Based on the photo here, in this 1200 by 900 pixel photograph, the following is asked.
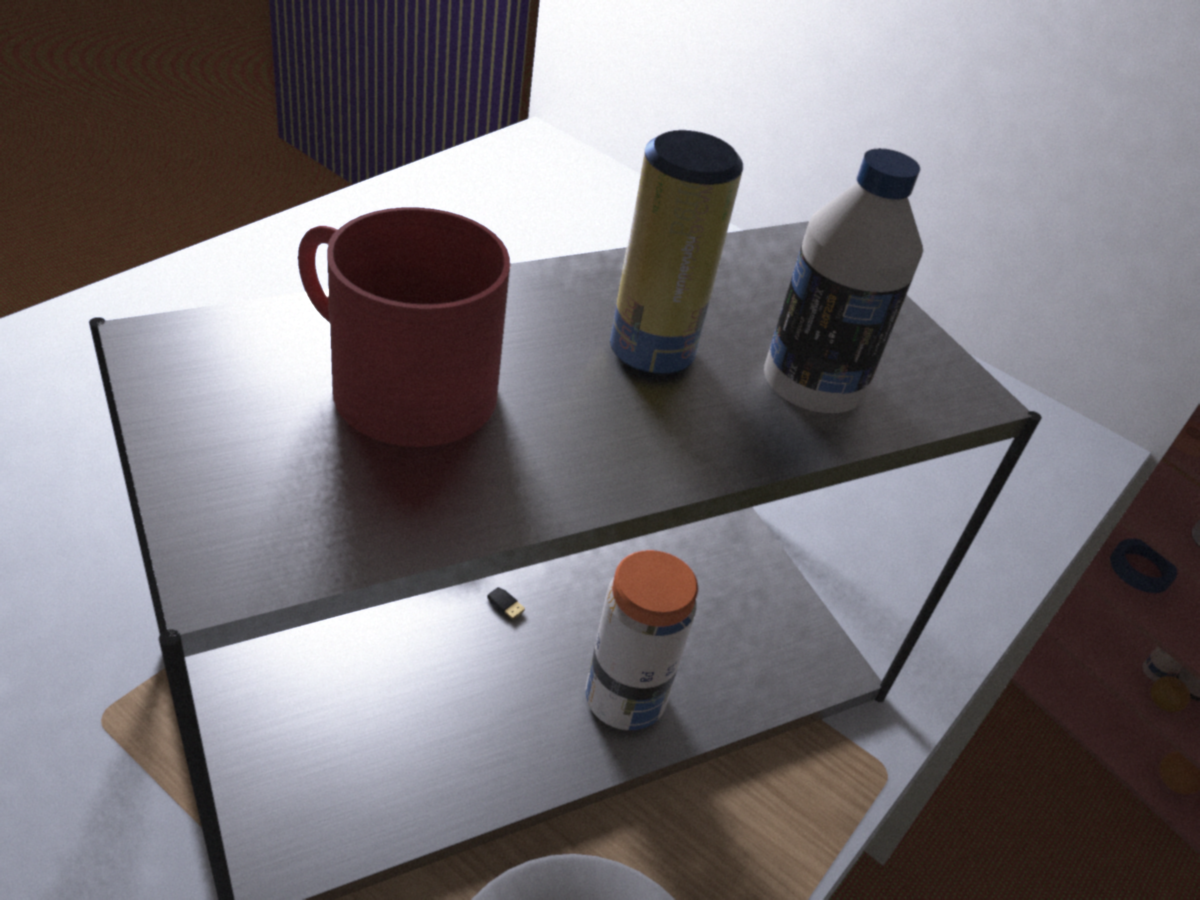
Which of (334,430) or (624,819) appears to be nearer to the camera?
(334,430)

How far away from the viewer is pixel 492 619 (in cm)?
84.9

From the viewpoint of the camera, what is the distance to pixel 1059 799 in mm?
1924

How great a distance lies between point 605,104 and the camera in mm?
1429

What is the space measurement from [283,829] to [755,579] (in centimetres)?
42.6

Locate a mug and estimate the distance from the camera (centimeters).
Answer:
(404,346), 51.9 centimeters

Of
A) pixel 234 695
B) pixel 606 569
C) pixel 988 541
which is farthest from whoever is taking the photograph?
pixel 988 541

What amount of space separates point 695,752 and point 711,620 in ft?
0.412

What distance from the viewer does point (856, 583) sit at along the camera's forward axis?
3.129 feet

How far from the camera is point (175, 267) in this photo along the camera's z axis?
3.778ft

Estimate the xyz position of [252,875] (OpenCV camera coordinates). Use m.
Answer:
(-0.219, 0.268, 0.677)

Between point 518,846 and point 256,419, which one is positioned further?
point 518,846

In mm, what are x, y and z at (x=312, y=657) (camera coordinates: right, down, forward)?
(-214, 155, 800)

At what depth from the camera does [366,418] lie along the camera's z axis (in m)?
0.557

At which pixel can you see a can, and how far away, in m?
(674, 249), 0.574 m

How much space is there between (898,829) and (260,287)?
1.279 meters

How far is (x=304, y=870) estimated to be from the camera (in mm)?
684

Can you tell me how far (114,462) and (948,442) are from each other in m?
0.698

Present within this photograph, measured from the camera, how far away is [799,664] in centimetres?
85.8
